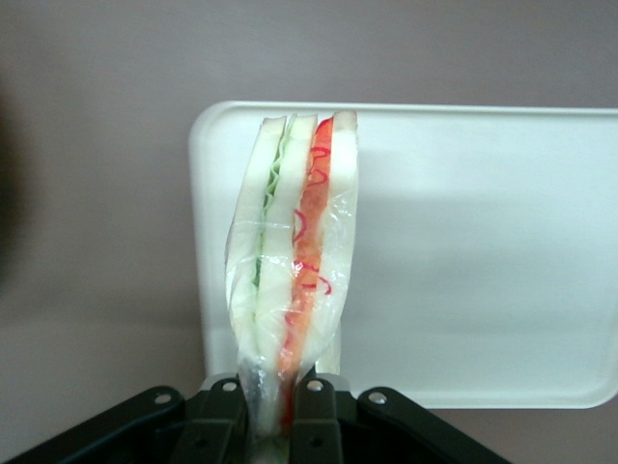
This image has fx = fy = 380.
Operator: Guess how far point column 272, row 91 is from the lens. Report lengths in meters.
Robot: 0.279 meters.
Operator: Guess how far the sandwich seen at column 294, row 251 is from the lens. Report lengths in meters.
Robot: 0.138 meters.
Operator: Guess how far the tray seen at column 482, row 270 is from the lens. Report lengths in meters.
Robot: 0.322 meters.
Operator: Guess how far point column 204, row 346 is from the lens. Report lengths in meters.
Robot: 0.339 meters.
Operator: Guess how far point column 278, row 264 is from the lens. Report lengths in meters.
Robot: 0.136 meters.
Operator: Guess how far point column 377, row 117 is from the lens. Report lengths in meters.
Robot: 0.286 meters.
